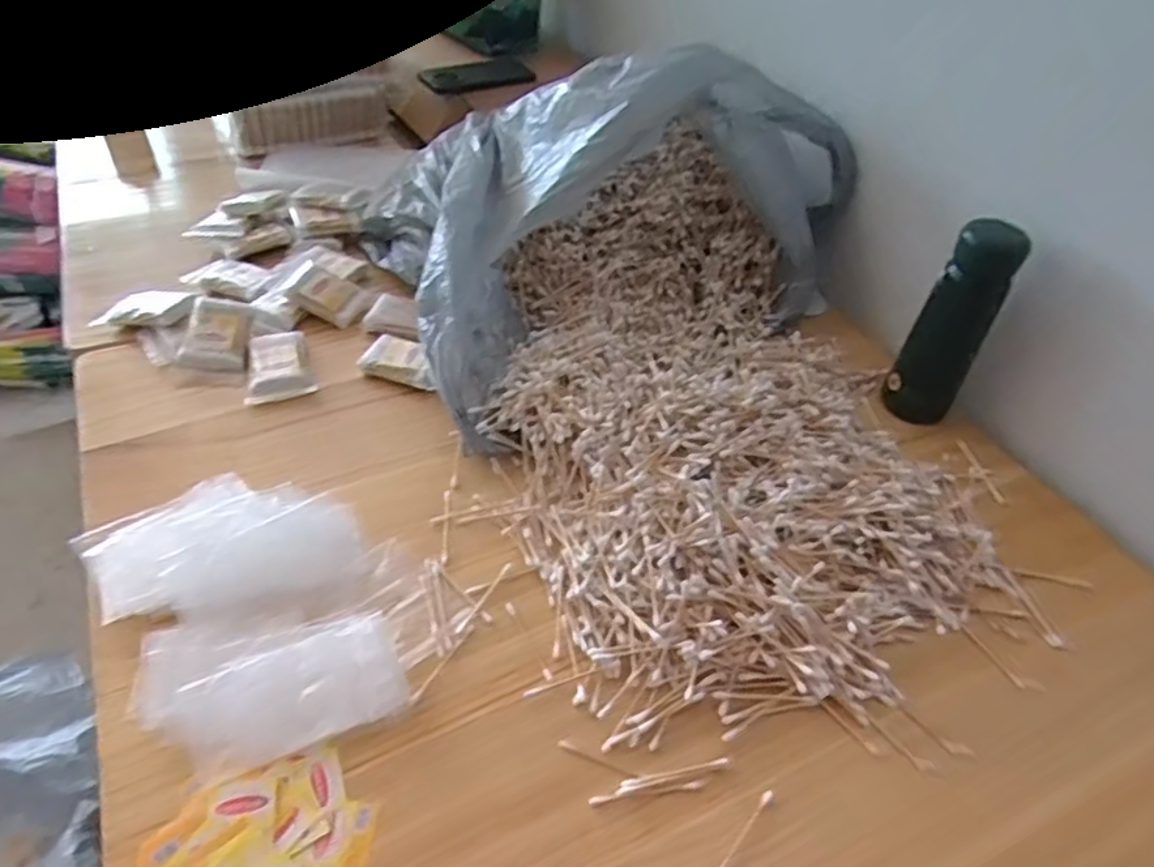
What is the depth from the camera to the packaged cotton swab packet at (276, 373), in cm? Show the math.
Opposite edges: (281, 332), (281, 401)
Actual size parallel to the image plane ≈ 6.7 cm
Size in pixels = 401 − 332 = 69 px
Focal length ≈ 760 px
Distance = focal length × actual size ÷ size in pixels = 760 × 6.7 ÷ 69 = 73.8 cm
